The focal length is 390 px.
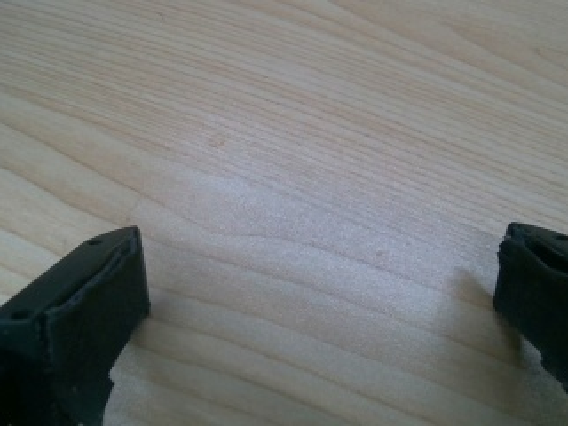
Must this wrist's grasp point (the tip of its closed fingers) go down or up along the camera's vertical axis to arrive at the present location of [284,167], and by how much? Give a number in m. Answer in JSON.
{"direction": "up", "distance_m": 0.020}

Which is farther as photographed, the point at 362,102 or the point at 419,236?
the point at 362,102

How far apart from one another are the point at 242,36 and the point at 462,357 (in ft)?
0.426

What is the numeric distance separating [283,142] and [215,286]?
1.96 inches

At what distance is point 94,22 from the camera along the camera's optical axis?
0.151 m

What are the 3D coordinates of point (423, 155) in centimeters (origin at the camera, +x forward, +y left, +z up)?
(12.0, -4.4, 1.8)

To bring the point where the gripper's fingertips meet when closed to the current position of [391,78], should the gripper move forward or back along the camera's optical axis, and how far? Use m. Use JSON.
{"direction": "forward", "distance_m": 0.023}

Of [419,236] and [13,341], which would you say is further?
[419,236]

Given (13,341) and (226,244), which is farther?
(226,244)

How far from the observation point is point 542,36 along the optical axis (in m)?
0.145

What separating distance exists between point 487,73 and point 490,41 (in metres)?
0.018

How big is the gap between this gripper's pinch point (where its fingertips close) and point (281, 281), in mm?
19

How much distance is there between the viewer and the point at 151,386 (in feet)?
0.296

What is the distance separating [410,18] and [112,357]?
154 millimetres

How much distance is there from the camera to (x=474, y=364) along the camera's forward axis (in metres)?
0.092

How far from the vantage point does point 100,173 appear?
118mm

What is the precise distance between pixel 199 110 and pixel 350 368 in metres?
0.092

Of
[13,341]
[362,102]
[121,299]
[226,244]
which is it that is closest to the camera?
[13,341]

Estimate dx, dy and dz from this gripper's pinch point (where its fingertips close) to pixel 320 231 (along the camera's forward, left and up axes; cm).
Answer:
(-0.4, 0.0, 0.1)

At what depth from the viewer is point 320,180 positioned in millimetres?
116

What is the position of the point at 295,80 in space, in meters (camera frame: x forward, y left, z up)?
(0.135, -0.004, 0.046)

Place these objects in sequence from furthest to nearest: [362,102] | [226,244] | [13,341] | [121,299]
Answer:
[362,102] > [226,244] > [121,299] > [13,341]

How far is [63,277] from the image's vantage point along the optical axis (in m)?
0.065

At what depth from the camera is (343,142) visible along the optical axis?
12.2 cm

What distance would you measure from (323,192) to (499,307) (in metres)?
0.055

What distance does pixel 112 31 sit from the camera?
14.8cm

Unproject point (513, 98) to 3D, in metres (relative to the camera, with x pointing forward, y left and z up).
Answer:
(0.131, -0.079, 0.039)
